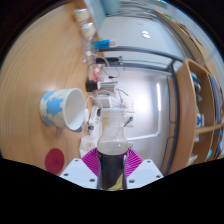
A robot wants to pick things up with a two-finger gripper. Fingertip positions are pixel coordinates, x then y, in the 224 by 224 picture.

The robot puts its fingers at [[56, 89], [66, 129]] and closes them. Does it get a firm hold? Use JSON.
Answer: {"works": true}

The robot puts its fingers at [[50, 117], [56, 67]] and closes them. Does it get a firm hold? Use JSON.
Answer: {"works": false, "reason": "finger_hits_object"}

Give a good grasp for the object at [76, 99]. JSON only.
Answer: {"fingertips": [[64, 130], [66, 87]]}

